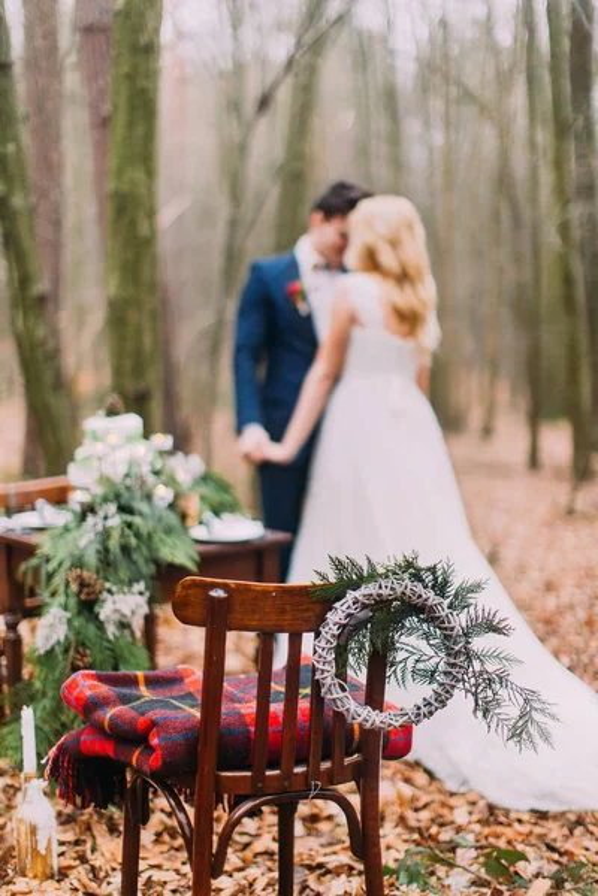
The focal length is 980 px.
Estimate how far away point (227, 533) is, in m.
3.775
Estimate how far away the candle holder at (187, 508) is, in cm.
382.0
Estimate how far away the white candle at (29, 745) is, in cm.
285.7
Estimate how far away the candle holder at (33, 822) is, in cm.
292.0
